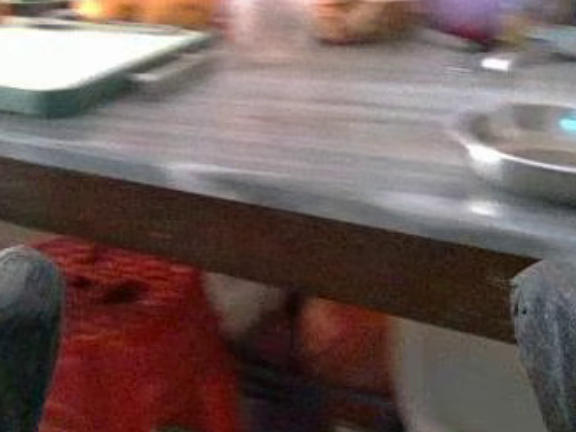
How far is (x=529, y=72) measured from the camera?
0.723 metres

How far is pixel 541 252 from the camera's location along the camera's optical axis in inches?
15.64

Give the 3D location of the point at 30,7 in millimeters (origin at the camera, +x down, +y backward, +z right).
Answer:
(-265, -895, -328)

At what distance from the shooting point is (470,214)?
41.6cm

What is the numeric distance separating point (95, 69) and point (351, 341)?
57.4cm

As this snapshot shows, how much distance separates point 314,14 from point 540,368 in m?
0.756

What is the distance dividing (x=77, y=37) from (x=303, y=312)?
1.721 ft

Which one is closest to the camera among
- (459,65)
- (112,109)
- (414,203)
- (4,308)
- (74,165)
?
(4,308)

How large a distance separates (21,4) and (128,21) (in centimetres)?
16.2

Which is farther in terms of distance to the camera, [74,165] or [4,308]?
[74,165]

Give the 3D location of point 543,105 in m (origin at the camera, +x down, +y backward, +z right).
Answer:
(-0.076, -0.508, 0.175)

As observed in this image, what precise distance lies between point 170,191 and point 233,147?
57 mm

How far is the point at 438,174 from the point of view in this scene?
0.467 m

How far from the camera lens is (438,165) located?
47.9 cm

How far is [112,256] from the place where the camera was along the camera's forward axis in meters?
0.863

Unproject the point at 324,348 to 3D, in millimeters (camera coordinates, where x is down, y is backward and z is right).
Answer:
(197, -1052, 53)

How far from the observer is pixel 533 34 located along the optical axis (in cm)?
82.8

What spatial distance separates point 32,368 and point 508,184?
0.389m

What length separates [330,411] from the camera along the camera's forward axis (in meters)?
1.074

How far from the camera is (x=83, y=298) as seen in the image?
803mm

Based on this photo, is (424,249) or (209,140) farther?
(209,140)

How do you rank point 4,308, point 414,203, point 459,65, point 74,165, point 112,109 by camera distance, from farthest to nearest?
1. point 459,65
2. point 112,109
3. point 74,165
4. point 414,203
5. point 4,308

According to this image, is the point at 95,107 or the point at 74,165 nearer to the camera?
the point at 74,165
